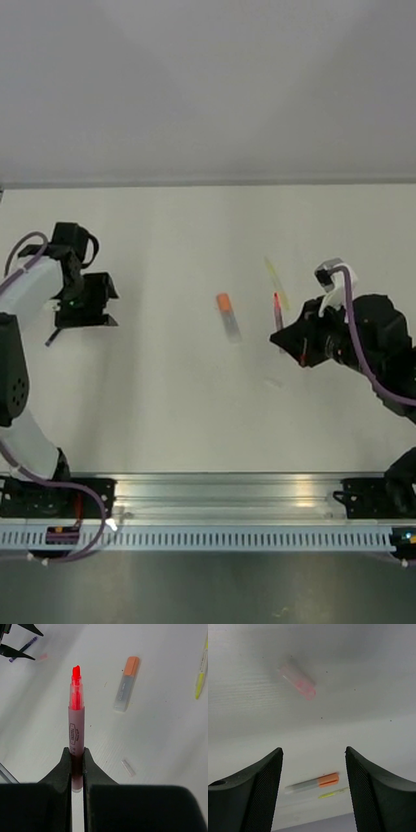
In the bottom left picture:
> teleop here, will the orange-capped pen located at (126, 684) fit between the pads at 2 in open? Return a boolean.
true
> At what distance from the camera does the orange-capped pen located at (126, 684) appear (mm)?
Looks like 339 mm.
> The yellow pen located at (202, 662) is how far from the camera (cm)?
The camera is 30.0 cm from the yellow pen located at (202, 662).
